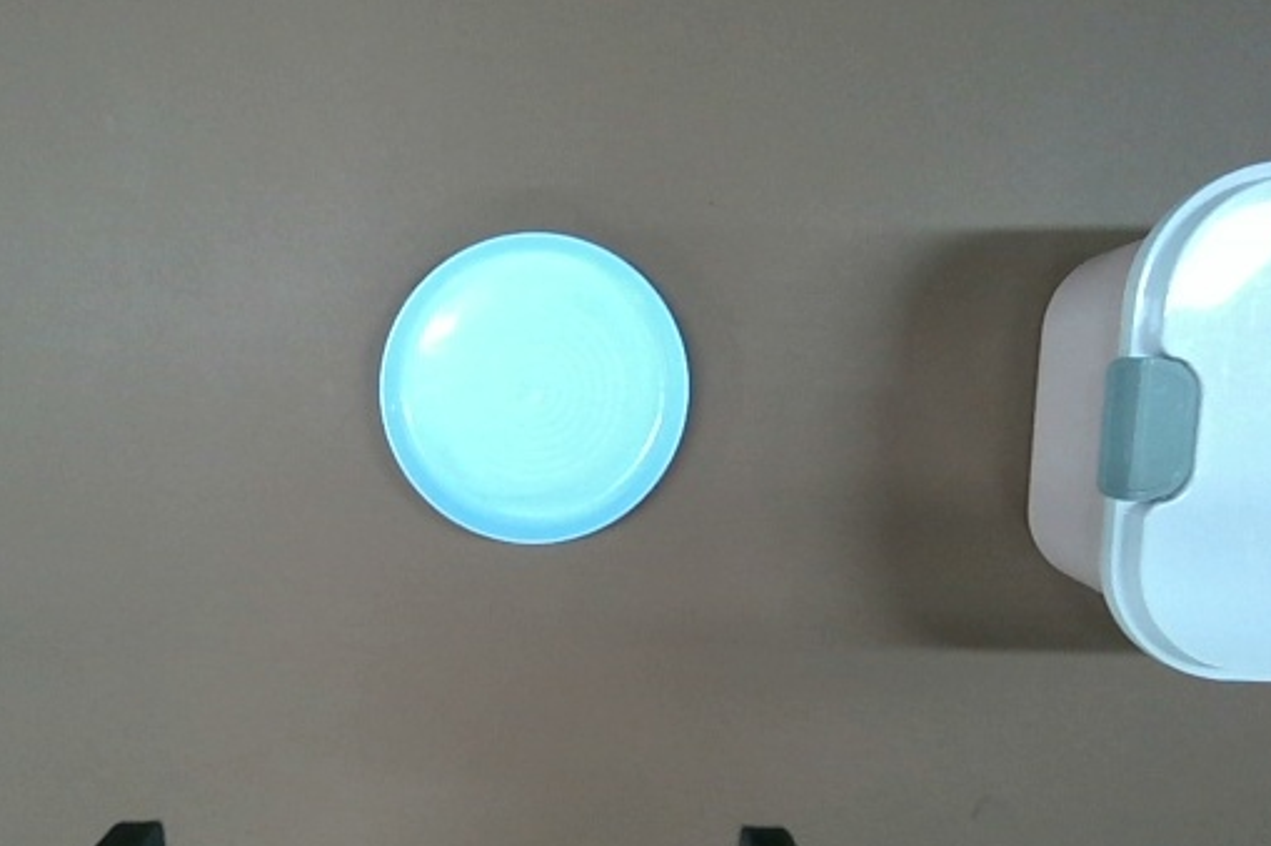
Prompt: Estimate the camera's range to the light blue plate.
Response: I'd estimate 59 centimetres.

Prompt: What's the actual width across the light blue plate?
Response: About 19 centimetres, judging by the image.

